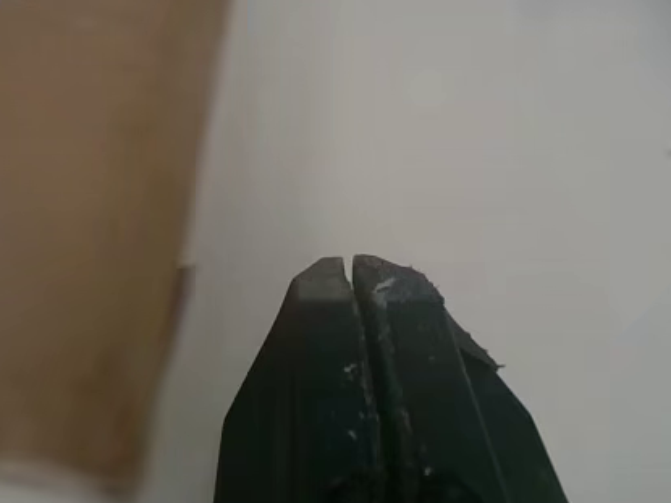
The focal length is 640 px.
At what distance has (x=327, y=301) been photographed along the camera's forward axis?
3.00 inches

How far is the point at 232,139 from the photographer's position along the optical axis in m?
0.195

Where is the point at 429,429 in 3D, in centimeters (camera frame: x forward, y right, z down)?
(6.1, 0.9, 1.7)

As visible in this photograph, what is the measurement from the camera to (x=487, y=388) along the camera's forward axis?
6.8 cm

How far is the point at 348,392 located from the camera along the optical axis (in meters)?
0.064

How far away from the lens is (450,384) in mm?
66

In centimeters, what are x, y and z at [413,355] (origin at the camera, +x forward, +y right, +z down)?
(6.9, 0.8, 1.1)

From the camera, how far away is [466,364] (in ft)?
0.228

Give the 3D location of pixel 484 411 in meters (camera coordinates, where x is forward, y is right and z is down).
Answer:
(0.065, 0.015, 0.016)

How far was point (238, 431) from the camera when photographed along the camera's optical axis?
0.214 feet

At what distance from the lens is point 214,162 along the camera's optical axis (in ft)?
0.629

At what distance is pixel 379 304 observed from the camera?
0.246 ft
